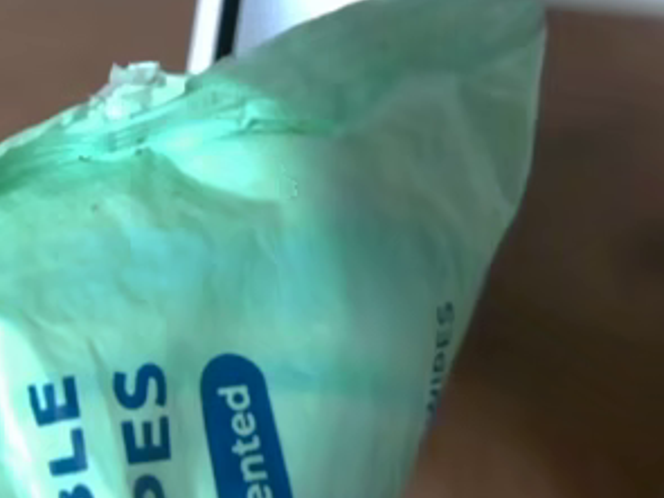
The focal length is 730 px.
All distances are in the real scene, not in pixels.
[request] Tell me the distance between pixel 629,208 and pixel 658,183.
[reply] 1.5 centimeters.
[request] What distance is pixel 570,163 from the camera at?
[reply] 28.7 centimeters.
[request] How far from pixel 552,305 is pixel 624,334?
[reply] 2.4 centimeters.
[request] Which is closer: pixel 444,442, pixel 658,183?
[reply] Pixel 444,442.
[request] How far does pixel 624,334 lie from the point of view of this shot?
[reply] 26.1 centimeters.
[request] Looking at this photo, what's the depth of pixel 140,48?
[reply] 31.1 centimeters.
[request] What is the distance between the camera and pixel 552,305?
[reply] 26.5 centimeters.
[request] Distance of pixel 629,208 from camera < 10 centimeters?
[reply] No.
